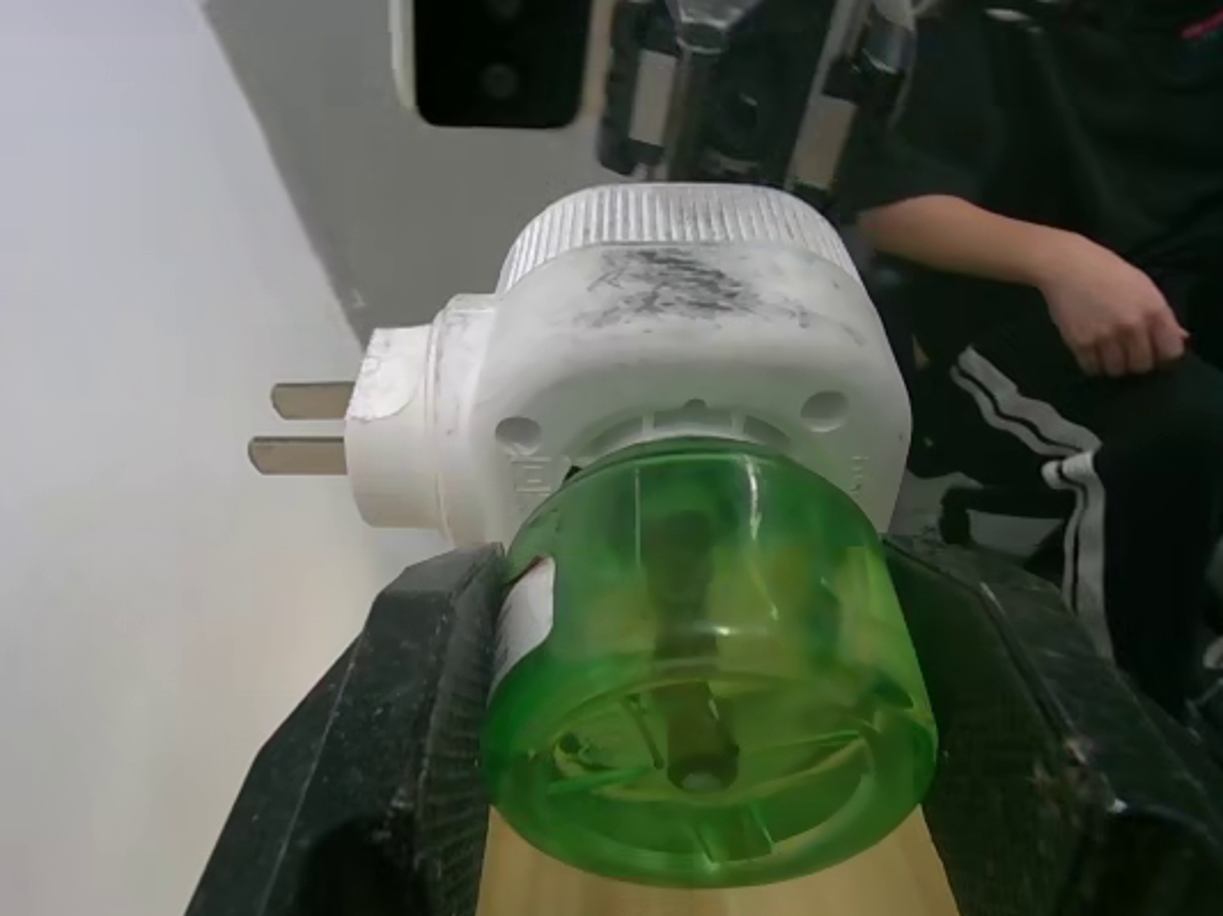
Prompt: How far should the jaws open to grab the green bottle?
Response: 3.7 cm.

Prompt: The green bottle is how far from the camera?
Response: 7.5 cm.

